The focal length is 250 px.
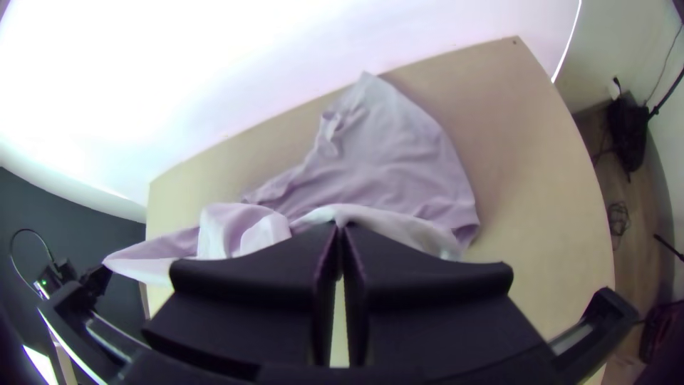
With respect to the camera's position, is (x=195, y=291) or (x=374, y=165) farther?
(x=374, y=165)

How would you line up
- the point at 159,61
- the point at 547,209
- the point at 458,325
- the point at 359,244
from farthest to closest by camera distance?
1. the point at 159,61
2. the point at 547,209
3. the point at 359,244
4. the point at 458,325

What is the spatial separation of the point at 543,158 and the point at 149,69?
0.697 metres

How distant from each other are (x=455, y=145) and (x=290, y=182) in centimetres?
28.3

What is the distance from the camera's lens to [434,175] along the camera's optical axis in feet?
1.084

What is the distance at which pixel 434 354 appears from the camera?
0.027 meters

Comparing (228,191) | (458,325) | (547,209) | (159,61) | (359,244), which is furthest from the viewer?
(228,191)

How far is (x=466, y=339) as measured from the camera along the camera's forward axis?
29 millimetres

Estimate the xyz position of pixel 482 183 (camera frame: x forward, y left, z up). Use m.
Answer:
(0.305, -0.201, -0.030)

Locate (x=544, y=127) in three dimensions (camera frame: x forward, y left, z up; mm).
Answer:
(280, -317, 54)

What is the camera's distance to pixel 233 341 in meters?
0.029

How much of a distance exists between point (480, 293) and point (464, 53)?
1.509 feet

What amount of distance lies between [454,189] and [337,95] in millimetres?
281

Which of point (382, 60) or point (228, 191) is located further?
point (228, 191)

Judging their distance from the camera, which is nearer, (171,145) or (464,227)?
(464,227)

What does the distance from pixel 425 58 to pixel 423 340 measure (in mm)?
468

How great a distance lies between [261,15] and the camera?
1.057ft

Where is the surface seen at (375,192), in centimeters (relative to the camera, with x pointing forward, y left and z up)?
(34.9, -5.0, -4.3)

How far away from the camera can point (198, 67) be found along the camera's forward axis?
1.248 ft

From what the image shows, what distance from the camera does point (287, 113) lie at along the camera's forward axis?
1.667 feet

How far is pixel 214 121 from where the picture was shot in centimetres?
53.0

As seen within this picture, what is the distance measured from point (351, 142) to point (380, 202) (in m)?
0.124

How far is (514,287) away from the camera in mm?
236
